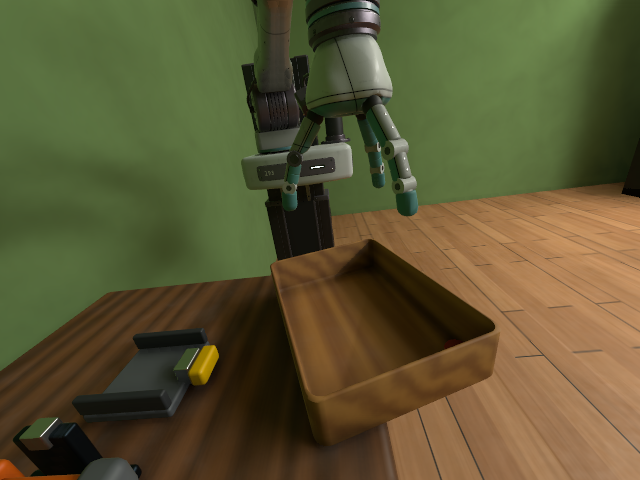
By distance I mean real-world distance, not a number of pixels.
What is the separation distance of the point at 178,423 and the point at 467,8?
3982mm

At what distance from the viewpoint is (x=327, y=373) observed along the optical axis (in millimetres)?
322

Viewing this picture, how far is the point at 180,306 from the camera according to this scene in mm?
515

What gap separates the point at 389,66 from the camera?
291.3cm

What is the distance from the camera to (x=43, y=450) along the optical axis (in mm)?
220

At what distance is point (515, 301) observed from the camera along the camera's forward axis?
1551mm

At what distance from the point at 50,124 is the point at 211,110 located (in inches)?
38.05

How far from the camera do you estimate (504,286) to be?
169.5 centimetres

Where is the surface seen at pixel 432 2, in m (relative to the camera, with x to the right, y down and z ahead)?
(1.185, -2.502, 2.687)

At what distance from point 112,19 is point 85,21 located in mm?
129

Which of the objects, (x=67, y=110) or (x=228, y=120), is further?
(x=228, y=120)

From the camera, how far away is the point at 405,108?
307.4 centimetres

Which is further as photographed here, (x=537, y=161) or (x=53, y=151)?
(x=537, y=161)

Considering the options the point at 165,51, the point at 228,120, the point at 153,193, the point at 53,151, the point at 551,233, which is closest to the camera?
the point at 53,151

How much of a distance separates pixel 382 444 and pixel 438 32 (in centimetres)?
374.5

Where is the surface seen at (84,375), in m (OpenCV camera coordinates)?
(-0.349, 0.201, 0.378)

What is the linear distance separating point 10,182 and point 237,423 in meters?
0.637

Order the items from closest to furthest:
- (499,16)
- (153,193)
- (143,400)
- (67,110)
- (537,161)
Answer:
(143,400) < (67,110) < (153,193) < (499,16) < (537,161)

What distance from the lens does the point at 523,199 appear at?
3.224 metres

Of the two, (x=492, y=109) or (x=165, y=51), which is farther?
(x=492, y=109)

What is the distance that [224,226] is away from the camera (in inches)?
56.34

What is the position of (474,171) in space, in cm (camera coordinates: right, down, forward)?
(202.3, -89.7, 334.0)

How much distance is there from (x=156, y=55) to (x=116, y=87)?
32.9 centimetres
